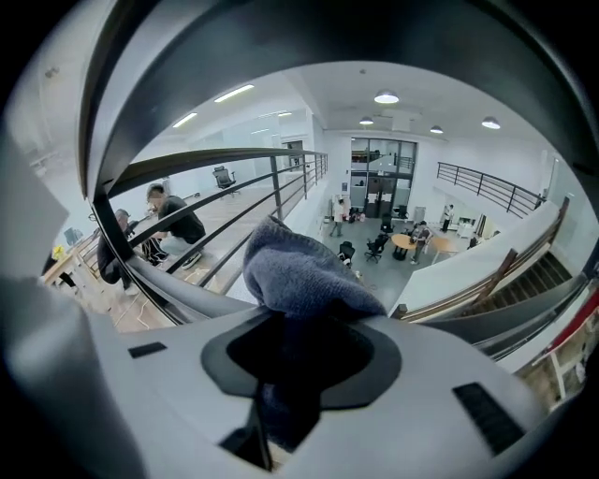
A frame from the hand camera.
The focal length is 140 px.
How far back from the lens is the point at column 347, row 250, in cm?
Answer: 412.7cm
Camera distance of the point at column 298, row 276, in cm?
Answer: 9.2cm
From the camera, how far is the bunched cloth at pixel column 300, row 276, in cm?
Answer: 9.2cm
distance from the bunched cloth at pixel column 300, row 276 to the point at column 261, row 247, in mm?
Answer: 41mm
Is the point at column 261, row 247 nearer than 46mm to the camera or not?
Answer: no
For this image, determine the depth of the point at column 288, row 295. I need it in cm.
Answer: 8.9cm
